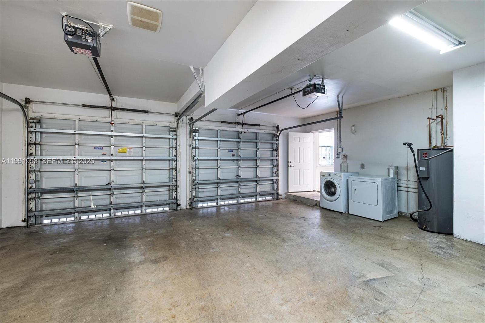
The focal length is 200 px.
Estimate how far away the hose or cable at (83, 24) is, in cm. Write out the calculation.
Edge pixels: (62, 26), (94, 28)
Real size ≈ 33.3 cm
Apparent size = √((94 − 62)² + (28 − 26)²) = 32 px
Distance from the camera = focal length × real size / apparent size = 200 × 33.3 / 32 = 208.1 cm
